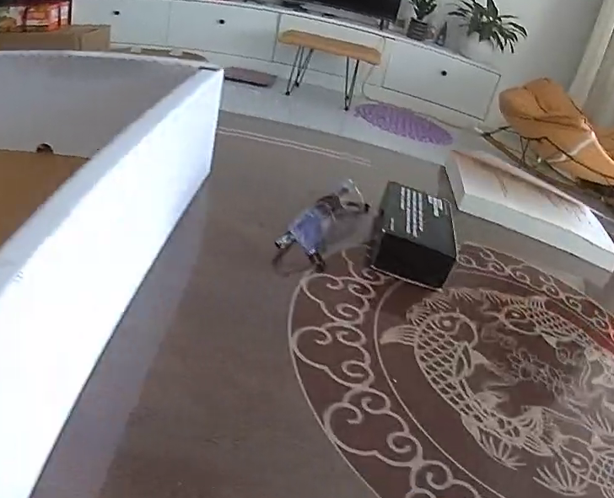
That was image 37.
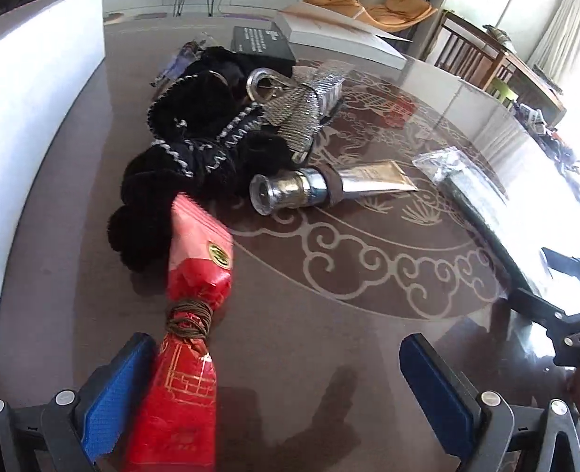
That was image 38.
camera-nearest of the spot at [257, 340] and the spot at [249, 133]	spot at [257, 340]
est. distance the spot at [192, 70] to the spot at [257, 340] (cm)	18.7
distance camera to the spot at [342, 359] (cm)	13.0
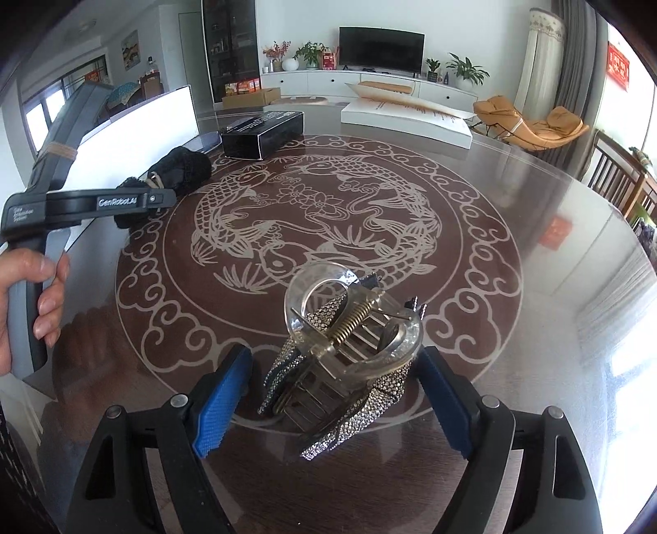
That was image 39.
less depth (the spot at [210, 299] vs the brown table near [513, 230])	spot at [210, 299]
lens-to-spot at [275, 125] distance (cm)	24.8
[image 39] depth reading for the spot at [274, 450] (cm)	9.6
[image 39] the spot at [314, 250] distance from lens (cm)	17.0
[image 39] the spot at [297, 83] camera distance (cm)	217.7
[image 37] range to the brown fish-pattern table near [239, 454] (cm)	22.1
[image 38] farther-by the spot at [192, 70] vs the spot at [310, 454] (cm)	7.9
